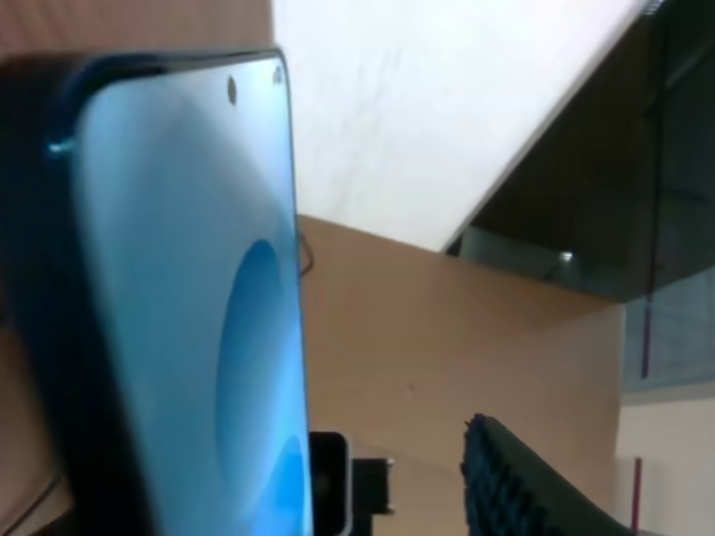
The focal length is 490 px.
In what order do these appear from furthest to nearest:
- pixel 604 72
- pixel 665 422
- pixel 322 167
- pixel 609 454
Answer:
1. pixel 665 422
2. pixel 609 454
3. pixel 322 167
4. pixel 604 72

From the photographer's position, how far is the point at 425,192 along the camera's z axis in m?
0.856

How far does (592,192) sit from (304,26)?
728 millimetres

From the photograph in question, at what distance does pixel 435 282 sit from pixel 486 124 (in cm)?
41.8

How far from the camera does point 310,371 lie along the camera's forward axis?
3.071 feet

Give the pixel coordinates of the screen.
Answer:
(221, 311)

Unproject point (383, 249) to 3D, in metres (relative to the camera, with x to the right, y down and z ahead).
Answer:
(0.054, -0.039, 1.021)

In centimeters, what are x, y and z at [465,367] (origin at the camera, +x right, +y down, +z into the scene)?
(21.3, 19.6, 96.1)

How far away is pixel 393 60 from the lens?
0.588 m

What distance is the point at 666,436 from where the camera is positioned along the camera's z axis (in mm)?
2198

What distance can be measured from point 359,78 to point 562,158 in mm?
522

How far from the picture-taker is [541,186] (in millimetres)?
1021

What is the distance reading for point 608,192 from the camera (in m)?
1.021

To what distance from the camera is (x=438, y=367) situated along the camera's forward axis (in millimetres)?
958

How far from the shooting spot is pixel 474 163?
74.1 cm

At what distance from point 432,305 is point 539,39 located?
57.9 cm

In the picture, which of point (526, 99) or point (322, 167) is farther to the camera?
point (322, 167)

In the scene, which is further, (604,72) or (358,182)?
(358,182)
